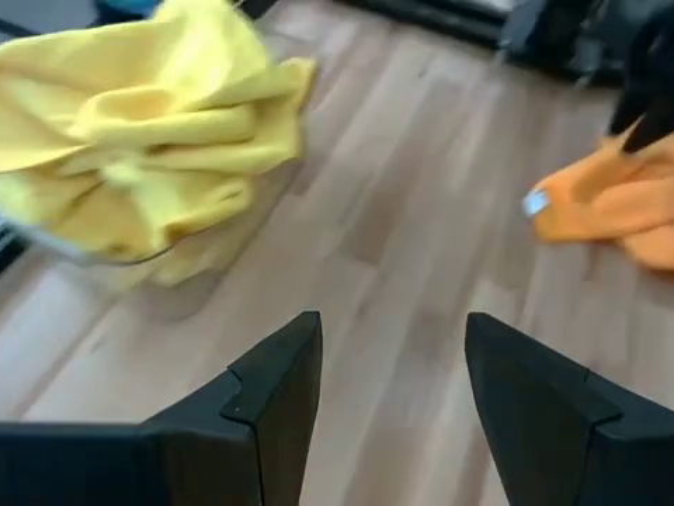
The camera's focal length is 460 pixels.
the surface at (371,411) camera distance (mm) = 336
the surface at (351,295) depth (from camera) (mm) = 388
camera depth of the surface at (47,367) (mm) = 344
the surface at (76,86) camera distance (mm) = 321
